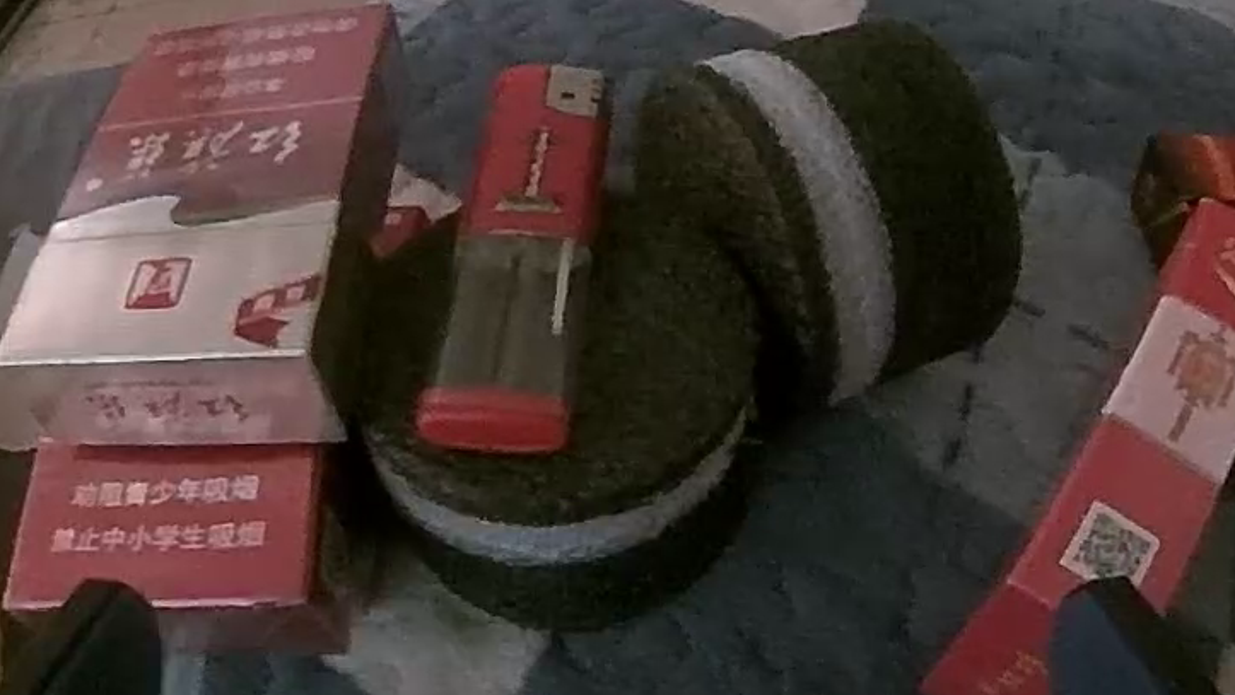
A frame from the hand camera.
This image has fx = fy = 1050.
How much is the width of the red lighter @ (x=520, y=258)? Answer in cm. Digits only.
2.2
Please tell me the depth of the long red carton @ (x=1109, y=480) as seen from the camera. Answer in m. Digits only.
0.139
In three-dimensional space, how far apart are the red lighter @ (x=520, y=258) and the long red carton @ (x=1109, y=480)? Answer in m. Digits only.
0.099
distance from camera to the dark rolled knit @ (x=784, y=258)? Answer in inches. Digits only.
6.7
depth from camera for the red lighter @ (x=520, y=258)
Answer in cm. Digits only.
17.1
